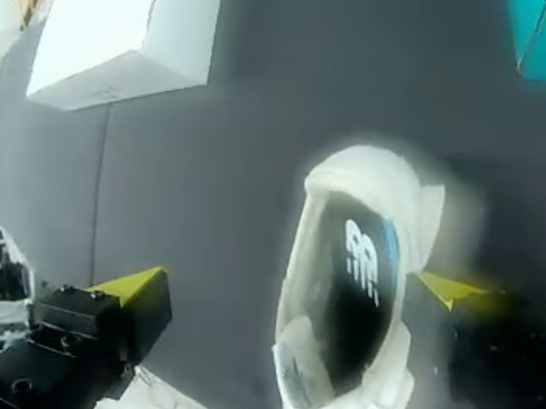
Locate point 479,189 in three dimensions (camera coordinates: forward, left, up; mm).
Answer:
(215, -156, 6)

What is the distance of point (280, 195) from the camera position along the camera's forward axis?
302mm

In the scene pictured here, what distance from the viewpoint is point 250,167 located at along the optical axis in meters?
0.319

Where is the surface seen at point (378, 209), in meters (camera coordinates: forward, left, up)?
(0.164, -0.054, -0.004)

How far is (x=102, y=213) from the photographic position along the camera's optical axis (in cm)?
45.8

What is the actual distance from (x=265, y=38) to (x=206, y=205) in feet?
0.610

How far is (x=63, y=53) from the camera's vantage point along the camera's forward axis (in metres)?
0.369

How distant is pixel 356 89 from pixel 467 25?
4.55 inches

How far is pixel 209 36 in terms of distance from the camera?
34.0 cm

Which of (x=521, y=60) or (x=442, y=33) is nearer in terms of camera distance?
(x=521, y=60)

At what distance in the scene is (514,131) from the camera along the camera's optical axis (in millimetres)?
198

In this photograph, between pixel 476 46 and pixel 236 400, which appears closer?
pixel 476 46

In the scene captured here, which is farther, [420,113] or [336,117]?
[336,117]

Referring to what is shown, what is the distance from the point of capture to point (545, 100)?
182mm

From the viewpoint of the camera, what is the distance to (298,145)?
292mm

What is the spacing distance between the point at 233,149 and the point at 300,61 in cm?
11.0

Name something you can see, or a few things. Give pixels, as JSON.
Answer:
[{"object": "white laced sneaker", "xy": [348, 308]}]

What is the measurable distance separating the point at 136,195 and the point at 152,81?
0.150 meters
